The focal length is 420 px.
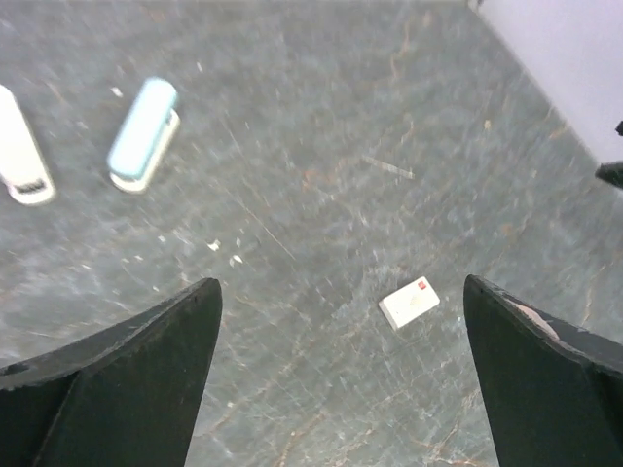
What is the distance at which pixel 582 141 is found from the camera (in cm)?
64.3

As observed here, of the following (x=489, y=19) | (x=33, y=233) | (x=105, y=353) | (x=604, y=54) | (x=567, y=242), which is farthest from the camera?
(x=489, y=19)

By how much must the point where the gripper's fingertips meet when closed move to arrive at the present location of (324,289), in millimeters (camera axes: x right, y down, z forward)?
(3, 35, 261)

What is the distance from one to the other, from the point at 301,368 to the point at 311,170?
8.49 inches

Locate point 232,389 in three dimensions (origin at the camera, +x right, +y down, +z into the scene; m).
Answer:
(-0.064, 0.128, 0.349)

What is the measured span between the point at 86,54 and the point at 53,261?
9.51 inches

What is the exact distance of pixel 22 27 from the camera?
0.465 metres

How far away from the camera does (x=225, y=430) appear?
1.093 ft

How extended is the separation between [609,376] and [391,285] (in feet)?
1.217

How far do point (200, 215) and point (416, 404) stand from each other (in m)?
0.270

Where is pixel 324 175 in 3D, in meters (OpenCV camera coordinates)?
(0.016, -0.065, 0.476)

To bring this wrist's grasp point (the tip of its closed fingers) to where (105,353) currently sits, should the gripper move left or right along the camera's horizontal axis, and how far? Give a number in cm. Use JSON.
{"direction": "left", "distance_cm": 5.1}

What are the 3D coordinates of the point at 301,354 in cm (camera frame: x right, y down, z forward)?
(-0.8, 10.8, 37.5)

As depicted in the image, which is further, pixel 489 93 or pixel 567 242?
pixel 489 93

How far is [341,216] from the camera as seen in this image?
0.455m

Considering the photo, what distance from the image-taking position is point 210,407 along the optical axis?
0.339 meters

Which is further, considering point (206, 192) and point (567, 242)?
point (567, 242)

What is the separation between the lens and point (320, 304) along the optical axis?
403 millimetres

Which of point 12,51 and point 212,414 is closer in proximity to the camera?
point 212,414

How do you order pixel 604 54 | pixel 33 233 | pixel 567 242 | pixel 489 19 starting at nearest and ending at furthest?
pixel 33 233
pixel 567 242
pixel 604 54
pixel 489 19

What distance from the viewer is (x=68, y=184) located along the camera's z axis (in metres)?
0.397

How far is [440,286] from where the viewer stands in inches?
17.51

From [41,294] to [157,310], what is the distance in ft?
0.961

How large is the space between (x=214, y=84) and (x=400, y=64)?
27.7 centimetres

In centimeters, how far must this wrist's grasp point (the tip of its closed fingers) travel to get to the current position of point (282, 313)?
24.8

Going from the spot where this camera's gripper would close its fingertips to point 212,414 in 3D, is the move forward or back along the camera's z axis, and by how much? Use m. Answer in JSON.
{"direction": "forward", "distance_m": 0.188}

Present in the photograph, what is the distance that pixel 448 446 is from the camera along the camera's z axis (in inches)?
14.46
